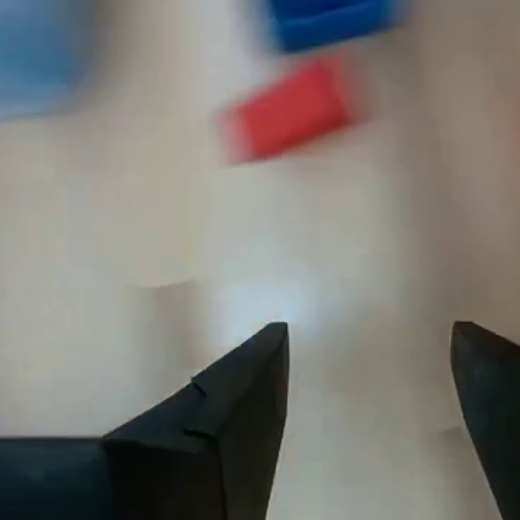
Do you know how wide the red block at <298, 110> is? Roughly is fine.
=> About 3cm
